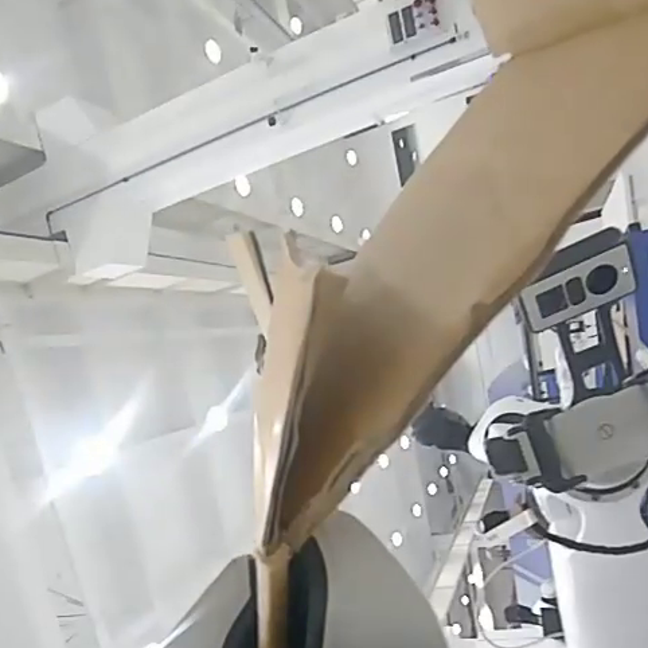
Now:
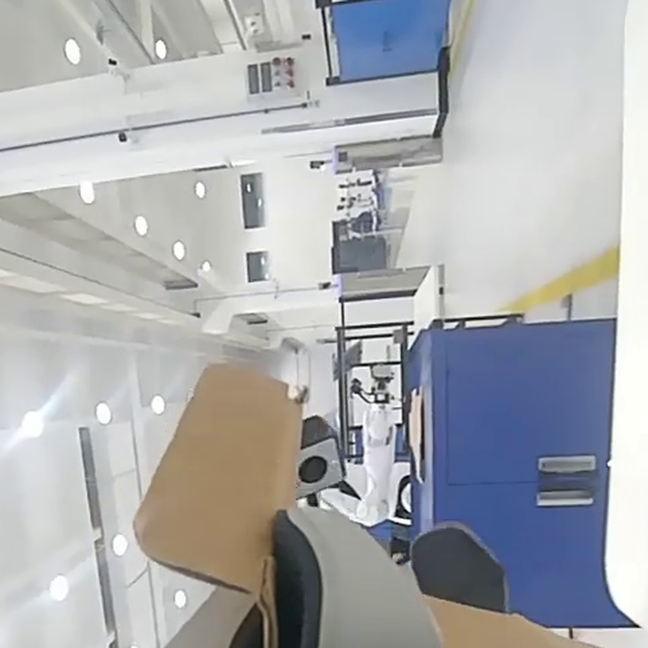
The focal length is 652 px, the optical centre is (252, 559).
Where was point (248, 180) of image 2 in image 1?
[399, 135]
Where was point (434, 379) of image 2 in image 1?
[638, 287]
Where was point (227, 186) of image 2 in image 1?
[379, 146]
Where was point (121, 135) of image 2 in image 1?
[270, 119]
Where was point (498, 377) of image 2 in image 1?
out of view
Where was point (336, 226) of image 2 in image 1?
hidden
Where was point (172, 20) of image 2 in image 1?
out of view
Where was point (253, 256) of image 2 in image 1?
hidden
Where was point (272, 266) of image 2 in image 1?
hidden
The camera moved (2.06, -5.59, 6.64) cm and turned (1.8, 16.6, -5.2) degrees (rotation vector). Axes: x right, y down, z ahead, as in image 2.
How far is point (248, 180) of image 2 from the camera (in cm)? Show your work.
Match in image 1: (399, 135)
Lens distortion: too large to triangulate
Depth: about 693.7 cm
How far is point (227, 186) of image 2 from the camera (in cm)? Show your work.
Match in image 1: (379, 146)
Lens distortion: too large to triangulate
Depth: about 701.6 cm
